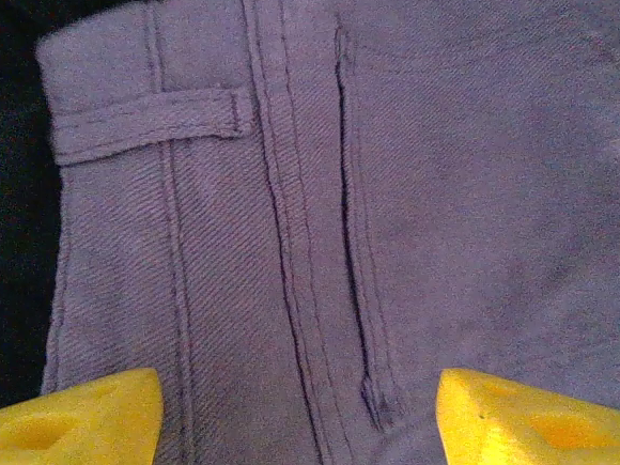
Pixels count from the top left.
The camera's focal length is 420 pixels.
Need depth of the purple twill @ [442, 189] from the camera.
Looking through the camera, the purple twill @ [442, 189] is about 151 mm away.

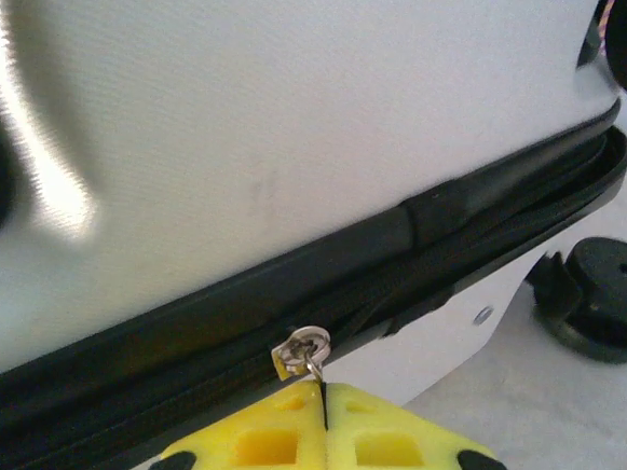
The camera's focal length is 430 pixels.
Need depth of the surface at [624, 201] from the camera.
Looking through the camera, the surface at [624, 201] is about 321 mm away.

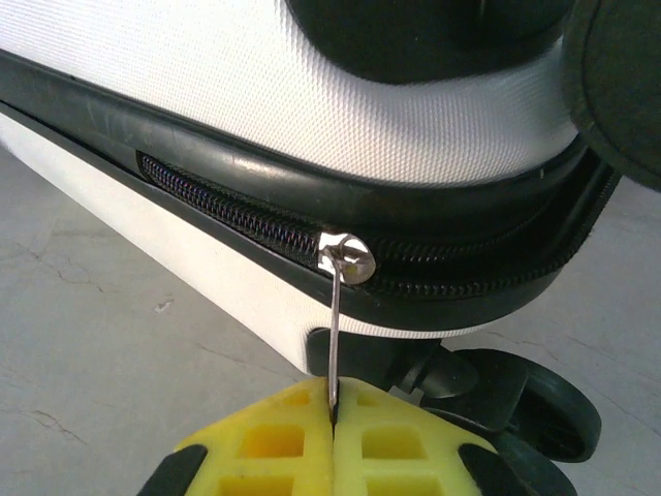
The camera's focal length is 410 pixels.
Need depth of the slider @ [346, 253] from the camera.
Looking through the camera, the slider @ [346, 253] is about 92 mm away.

